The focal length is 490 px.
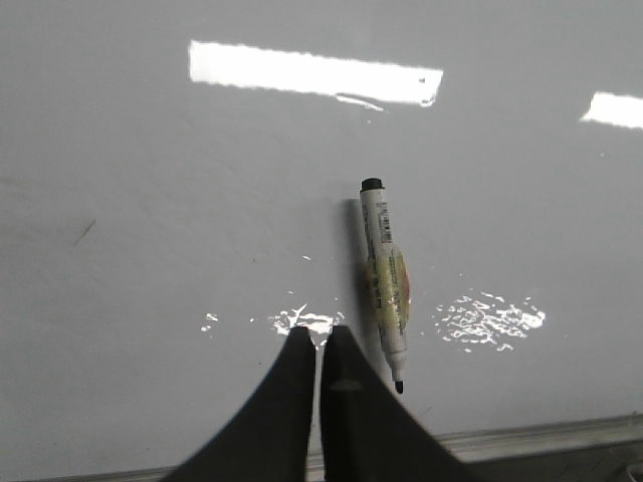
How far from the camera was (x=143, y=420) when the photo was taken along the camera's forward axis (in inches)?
10.09

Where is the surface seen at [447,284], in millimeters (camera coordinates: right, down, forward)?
(81, 41, 321)

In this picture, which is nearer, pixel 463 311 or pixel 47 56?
pixel 47 56

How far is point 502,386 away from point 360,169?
0.549 feet

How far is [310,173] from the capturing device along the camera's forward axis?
309 mm

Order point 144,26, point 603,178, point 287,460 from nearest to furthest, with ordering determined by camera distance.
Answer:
point 287,460 → point 144,26 → point 603,178

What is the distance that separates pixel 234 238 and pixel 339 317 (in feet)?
0.260

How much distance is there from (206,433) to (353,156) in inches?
7.20

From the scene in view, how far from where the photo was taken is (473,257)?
1.074 feet

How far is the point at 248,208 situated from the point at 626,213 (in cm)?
28.1

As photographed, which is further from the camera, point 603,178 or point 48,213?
point 603,178

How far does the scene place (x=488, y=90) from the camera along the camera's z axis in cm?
34.9

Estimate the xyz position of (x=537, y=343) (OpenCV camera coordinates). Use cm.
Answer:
(14.4, 8.2, 33.4)

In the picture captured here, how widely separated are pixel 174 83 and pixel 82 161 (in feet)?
0.219

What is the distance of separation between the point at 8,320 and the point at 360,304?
18.9 centimetres

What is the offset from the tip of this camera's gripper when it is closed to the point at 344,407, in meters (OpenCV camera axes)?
(0.004, -0.003, -0.037)

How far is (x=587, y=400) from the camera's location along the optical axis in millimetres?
340

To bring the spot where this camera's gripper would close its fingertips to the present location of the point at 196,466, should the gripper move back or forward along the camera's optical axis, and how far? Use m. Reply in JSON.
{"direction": "back", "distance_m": 0.053}

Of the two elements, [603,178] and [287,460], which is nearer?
[287,460]

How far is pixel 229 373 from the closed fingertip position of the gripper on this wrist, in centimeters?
17.2

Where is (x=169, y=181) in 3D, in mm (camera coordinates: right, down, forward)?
(-86, -22, 280)

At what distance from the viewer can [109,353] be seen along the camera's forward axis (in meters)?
0.258

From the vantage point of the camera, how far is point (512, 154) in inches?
13.66

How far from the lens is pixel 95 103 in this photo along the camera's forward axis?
0.894 feet

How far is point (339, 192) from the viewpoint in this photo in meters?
0.315

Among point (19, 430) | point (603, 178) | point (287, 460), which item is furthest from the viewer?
point (603, 178)

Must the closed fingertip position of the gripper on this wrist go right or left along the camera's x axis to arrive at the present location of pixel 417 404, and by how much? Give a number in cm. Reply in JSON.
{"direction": "right", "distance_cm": 5.9}
